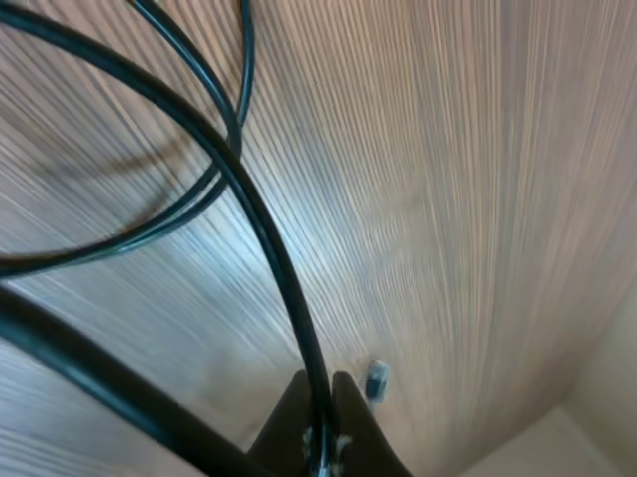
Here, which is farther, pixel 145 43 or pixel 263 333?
pixel 263 333

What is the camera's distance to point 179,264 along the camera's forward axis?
17.4cm

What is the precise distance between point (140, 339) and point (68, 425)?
0.206 feet

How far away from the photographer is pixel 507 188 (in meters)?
0.26

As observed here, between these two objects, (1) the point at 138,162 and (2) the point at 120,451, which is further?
(2) the point at 120,451

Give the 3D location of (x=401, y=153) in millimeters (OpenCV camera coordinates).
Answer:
(37, -38, 192)

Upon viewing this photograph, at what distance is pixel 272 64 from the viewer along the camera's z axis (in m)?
0.14

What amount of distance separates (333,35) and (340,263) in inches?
4.53

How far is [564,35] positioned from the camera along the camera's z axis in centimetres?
19.3

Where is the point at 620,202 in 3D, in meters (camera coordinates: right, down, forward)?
(0.254, -0.031, 0.353)

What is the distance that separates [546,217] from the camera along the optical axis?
30.5 cm

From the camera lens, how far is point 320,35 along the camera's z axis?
0.14m

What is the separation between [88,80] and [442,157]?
152mm

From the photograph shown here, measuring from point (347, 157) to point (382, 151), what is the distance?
0.059 ft

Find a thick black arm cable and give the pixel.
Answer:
[48,351]

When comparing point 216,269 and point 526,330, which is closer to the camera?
point 216,269

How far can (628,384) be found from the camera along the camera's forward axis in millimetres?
695

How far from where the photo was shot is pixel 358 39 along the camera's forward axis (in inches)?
5.78
